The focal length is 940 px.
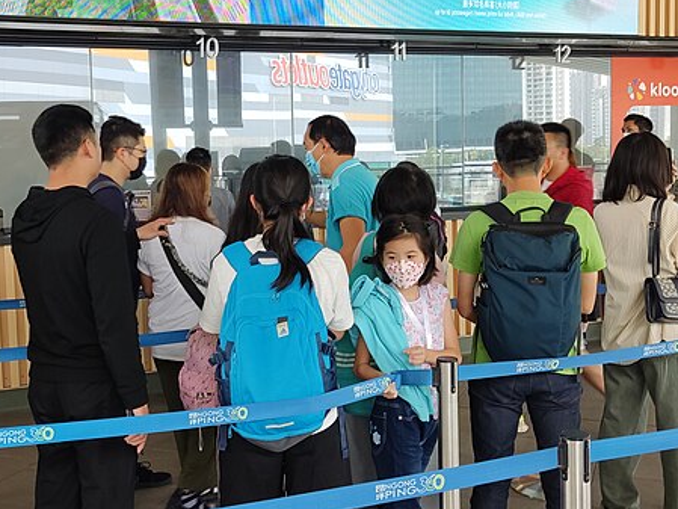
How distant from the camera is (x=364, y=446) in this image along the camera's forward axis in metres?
3.47

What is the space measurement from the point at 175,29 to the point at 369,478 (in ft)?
11.9

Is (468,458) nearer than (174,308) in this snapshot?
No

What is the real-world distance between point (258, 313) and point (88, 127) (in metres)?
0.80

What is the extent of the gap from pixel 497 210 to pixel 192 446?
1.88m

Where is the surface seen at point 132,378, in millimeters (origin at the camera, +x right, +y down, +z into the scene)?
(-630, 376, 2855)

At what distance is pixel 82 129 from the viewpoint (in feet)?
9.39

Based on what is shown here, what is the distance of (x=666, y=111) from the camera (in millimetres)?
8227

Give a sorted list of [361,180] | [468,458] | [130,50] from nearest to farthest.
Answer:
[361,180]
[468,458]
[130,50]

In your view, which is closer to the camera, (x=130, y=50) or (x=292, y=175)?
(x=292, y=175)

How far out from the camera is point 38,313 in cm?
292

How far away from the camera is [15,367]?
19.5 ft

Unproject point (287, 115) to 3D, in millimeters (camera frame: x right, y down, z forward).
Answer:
(-372, -1005, 6778)

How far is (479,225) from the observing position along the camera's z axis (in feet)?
10.6

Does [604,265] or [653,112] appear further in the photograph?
[653,112]

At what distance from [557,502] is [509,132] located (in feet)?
4.09

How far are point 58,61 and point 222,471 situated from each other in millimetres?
4024

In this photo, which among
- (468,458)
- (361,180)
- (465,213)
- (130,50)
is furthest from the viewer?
(465,213)

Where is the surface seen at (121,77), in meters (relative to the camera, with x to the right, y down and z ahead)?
(-1.47, -1.20, 6.28)

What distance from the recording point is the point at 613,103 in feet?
26.3

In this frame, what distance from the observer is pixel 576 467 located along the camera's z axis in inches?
98.1

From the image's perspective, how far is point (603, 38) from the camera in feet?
24.4

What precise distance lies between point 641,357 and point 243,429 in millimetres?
1640
